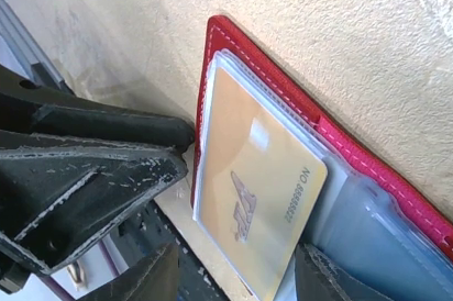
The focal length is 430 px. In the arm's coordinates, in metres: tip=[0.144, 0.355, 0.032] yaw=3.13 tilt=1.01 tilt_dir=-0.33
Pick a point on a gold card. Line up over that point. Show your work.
Gold card: at (260, 180)
Going straight down, the gripper lands at: (266, 239)
Error right in the picture ≈ -0.004 m
Error up in the picture ≈ 0.023 m
Picture right, in the arm's axes = (cos(yaw), sin(yaw)) = (cos(3.13), sin(3.13)) = (-1.000, 0.012)
Picture up, in the arm's axes = (-sin(yaw), cos(yaw)) = (-0.012, -1.000)
Move = error right × picture right + error up × picture up = -0.004 × (-1.000, 0.012) + 0.023 × (-0.012, -1.000) = (0.004, -0.023) m
New position = tip + move = (0.144, 0.355) + (0.004, -0.023) = (0.148, 0.332) m
Length of the move = √(0.004² + (-0.023)²) = 0.023 m
Already lined up (within 0.02 m)? 0.023 ≥ 0.02, so no
